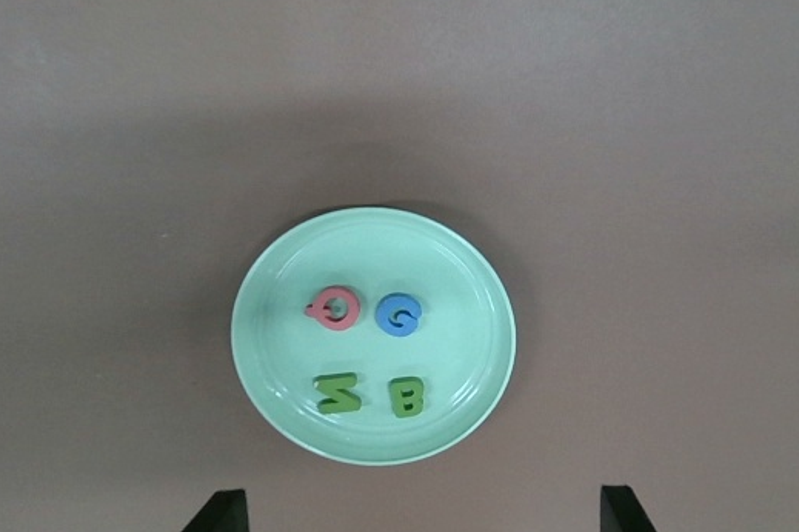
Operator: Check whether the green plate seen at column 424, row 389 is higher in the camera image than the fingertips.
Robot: Yes.
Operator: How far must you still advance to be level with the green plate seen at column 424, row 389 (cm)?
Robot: 28.4 cm forward.
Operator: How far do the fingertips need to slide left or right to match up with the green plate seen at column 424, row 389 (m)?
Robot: It's 0.017 m left.
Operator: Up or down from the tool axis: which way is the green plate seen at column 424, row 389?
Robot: Move the gripper down.
